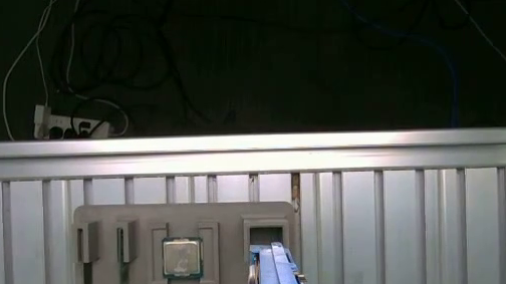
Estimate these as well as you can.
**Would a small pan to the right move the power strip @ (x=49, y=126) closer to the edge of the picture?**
Yes

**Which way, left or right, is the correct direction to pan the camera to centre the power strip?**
Left

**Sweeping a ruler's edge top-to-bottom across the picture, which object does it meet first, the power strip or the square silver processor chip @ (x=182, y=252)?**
The power strip

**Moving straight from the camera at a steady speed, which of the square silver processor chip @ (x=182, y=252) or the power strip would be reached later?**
The power strip

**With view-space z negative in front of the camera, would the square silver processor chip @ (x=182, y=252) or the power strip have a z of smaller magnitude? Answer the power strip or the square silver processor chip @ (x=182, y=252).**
The square silver processor chip

